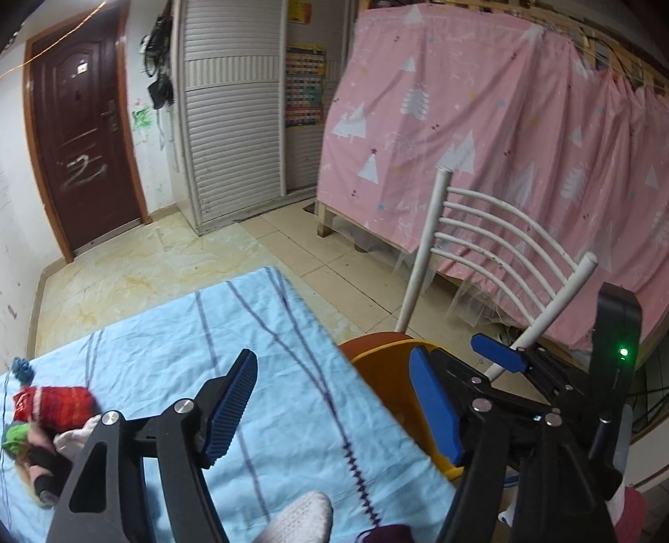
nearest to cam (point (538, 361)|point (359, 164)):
point (538, 361)
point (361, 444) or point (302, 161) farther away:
point (302, 161)
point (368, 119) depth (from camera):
4 feet
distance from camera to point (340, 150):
5 feet
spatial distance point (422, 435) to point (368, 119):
4 feet
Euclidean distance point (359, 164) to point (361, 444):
5 feet
